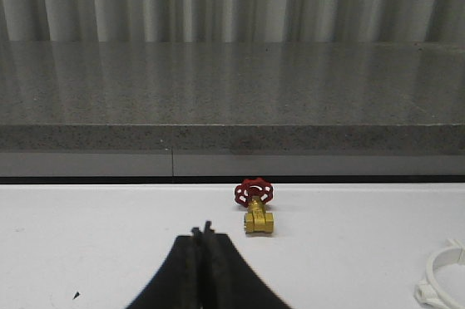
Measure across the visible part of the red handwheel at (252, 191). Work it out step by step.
True size ≈ 5.0 cm
Edge pixels: (235, 194), (272, 189)
Apparent size = √((272 − 235)² + (194 − 189)²) = 37 px
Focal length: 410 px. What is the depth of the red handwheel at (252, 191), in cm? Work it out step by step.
Depth = focal length × true size ÷ apparent size = 410 × 5.0 ÷ 37 = 55.4 cm
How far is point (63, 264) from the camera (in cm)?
46.1
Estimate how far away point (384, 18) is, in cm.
106.6
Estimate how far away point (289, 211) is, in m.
0.552
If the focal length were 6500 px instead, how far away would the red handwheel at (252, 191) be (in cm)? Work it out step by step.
Depth = focal length × true size ÷ apparent size = 6500 × 5.0 ÷ 37 = 878.4 cm
